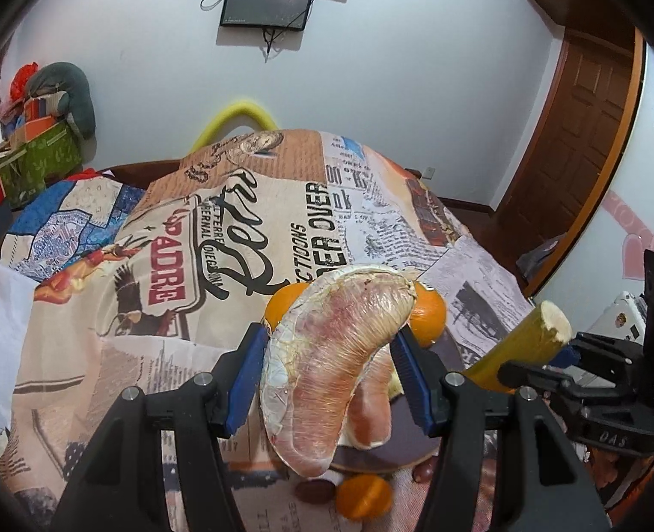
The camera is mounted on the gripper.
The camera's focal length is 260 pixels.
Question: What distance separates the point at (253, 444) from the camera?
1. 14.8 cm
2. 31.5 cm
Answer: 1

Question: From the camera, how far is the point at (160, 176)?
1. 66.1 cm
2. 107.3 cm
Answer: 1

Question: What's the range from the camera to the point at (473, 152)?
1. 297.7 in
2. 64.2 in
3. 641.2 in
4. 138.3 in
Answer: 2

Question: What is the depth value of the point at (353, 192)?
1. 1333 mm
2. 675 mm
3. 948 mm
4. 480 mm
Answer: 4

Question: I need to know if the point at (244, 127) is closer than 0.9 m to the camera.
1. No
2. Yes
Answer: 1

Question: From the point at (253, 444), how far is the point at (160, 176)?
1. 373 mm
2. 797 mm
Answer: 2

